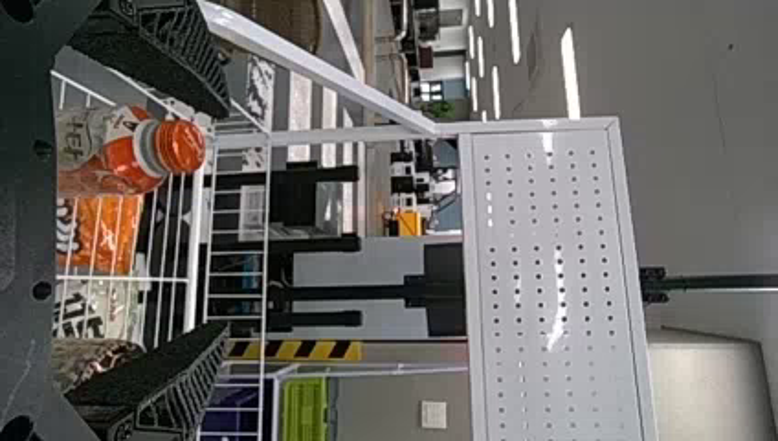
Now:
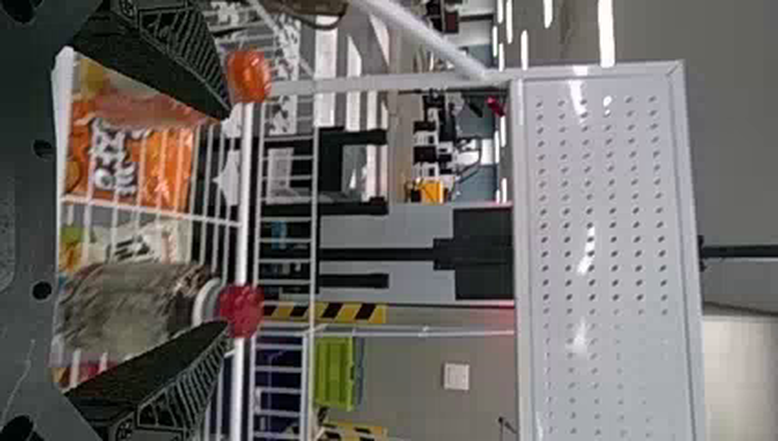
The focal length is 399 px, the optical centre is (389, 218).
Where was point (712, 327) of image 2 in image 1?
[686, 355]
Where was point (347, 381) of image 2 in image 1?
[321, 424]
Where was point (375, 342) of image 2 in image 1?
[349, 383]
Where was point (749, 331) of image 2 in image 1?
[721, 358]
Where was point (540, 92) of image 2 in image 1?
[487, 146]
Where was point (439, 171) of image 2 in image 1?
[416, 201]
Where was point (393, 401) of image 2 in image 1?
out of view
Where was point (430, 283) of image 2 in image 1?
[402, 320]
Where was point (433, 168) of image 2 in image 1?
[411, 198]
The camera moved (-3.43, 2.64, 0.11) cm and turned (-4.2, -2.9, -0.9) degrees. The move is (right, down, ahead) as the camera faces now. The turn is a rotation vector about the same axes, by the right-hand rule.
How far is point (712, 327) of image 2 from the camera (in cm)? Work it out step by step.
In image 1: (686, 355)
Lens distortion: small
With the camera's turn undone = (686, 355) rotated by (4.2, 2.9, 0.9) degrees = (709, 333)
Parallax in y = 333 - 327 = 6 px, too small to triangulate
Depth ≈ 185.3 cm
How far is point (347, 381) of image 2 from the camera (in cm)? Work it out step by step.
In image 1: (321, 424)
Lens distortion: small
With the camera's turn undone = (321, 424) rotated by (4.2, 2.9, 0.9) degrees = (341, 386)
Parallax in x = 341 - 347 = -6 px, too small to triangulate
Depth ≈ 175.1 cm
